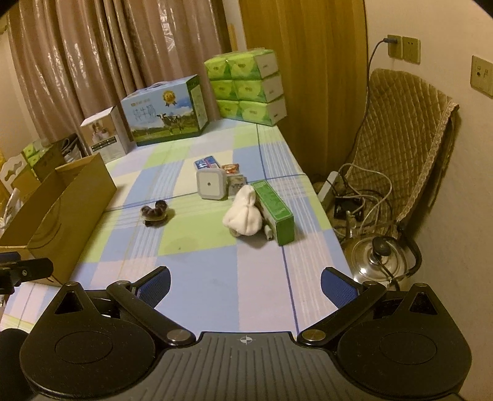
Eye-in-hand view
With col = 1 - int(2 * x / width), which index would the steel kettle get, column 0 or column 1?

column 0

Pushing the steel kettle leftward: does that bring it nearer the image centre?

yes

